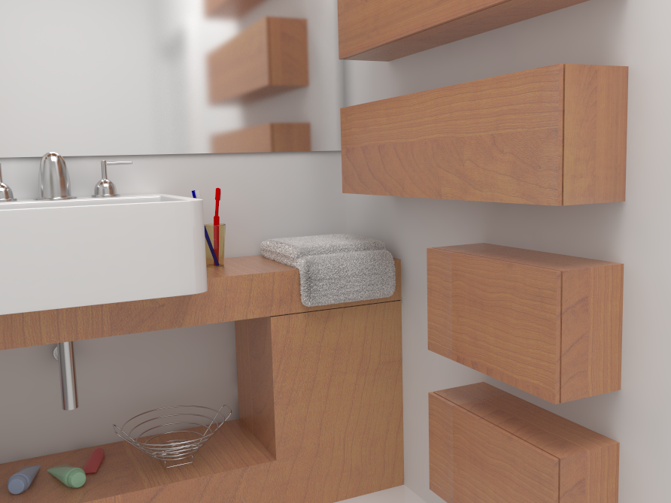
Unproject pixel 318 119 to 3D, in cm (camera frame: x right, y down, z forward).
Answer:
(-6, -44, 221)

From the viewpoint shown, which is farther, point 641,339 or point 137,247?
point 137,247

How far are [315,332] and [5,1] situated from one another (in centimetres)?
124

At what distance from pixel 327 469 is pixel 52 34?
4.82ft

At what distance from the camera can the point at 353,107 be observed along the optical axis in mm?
1845

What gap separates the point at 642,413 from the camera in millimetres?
1254

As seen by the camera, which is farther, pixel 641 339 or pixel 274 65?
pixel 274 65

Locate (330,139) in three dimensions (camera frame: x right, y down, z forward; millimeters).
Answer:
(-17, -377, 2239)

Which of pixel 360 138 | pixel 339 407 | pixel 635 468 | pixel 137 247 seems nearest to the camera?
pixel 635 468

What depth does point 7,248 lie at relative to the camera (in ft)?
4.48

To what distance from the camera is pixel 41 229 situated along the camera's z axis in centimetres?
139

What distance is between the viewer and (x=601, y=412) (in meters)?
1.34

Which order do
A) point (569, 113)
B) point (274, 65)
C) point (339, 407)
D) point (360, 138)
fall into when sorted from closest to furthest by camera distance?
point (569, 113) → point (360, 138) → point (339, 407) → point (274, 65)

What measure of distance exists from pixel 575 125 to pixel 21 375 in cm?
162

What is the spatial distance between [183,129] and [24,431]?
3.29 ft

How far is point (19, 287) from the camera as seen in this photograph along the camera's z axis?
138cm

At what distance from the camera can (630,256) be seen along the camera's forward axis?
1.25 meters

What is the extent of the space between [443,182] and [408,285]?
547mm

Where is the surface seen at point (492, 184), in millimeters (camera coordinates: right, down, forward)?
(312, -133, 1333)

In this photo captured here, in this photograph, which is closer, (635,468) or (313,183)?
(635,468)

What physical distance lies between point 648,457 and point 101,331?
1.24m

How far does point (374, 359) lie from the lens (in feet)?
6.55

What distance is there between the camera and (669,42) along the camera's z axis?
1137mm
